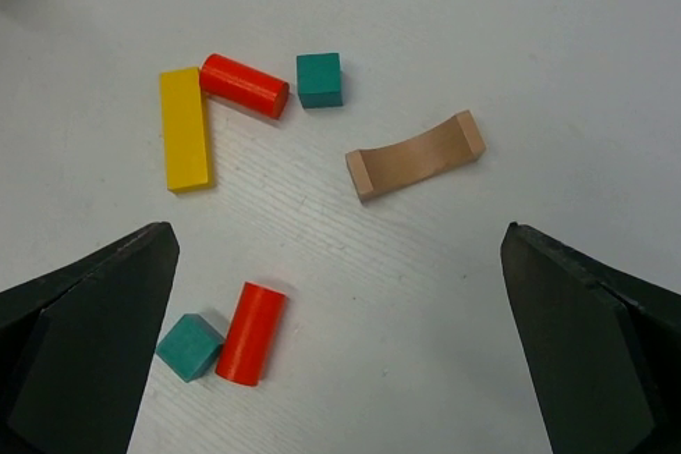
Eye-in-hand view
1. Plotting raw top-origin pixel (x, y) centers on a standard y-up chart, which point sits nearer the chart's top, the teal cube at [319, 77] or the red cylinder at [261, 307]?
the red cylinder
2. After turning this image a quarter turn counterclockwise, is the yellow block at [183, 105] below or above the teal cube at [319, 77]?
below
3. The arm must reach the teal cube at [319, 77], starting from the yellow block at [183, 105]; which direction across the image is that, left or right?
right
